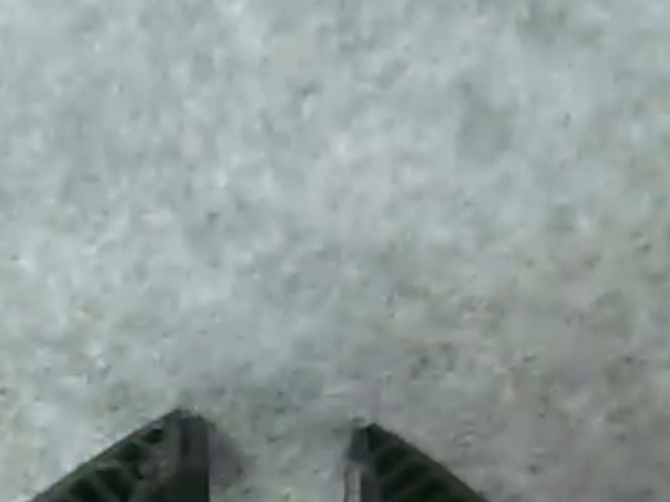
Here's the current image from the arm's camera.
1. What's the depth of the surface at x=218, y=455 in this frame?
0.12 m
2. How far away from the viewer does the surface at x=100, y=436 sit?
0.12 m
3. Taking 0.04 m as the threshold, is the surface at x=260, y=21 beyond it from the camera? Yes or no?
yes
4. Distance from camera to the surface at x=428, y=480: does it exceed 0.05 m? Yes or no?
yes
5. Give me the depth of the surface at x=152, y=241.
0.11 m
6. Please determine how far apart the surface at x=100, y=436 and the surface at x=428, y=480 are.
0.04 m
